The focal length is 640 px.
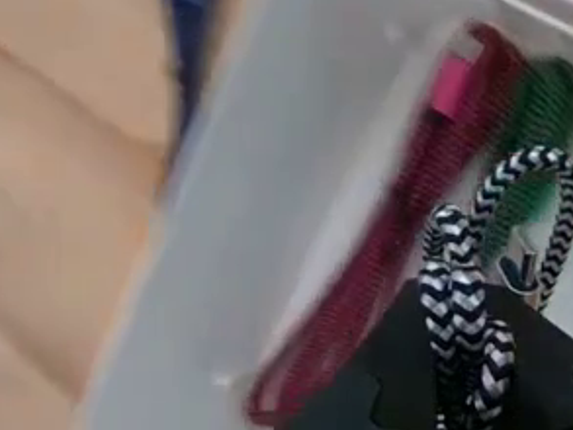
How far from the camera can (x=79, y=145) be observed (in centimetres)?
32.6

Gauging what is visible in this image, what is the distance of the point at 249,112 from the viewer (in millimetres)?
266

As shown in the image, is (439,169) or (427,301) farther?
(439,169)

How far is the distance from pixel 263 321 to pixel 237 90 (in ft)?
0.314

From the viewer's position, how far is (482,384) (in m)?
0.081

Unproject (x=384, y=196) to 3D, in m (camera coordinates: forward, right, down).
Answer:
(0.219, 0.035, -0.006)

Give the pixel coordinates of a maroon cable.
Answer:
(358, 309)

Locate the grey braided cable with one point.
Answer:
[462,327]

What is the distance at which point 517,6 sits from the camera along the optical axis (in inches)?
7.88

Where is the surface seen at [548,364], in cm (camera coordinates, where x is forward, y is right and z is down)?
(7.1, 3.1, 1.8)

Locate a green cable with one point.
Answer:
(550, 102)

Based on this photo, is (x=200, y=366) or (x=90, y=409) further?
(x=90, y=409)

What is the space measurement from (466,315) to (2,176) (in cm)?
32.6

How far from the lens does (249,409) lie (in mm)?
264

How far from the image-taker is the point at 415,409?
0.063m

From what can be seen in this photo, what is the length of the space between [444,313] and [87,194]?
0.266 meters

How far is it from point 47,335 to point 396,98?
0.740 ft

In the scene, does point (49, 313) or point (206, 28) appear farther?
point (49, 313)

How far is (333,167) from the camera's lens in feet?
0.802

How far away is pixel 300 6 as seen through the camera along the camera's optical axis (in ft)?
0.816
